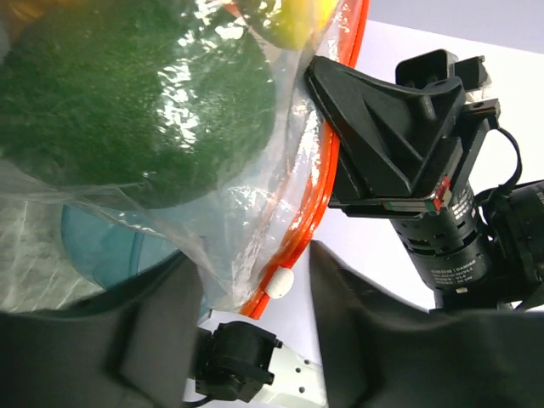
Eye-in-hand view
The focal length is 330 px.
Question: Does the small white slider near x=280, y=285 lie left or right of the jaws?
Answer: Right

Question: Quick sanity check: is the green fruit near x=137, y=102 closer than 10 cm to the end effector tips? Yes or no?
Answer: Yes

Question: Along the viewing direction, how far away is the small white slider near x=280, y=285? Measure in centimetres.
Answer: 14.2 cm

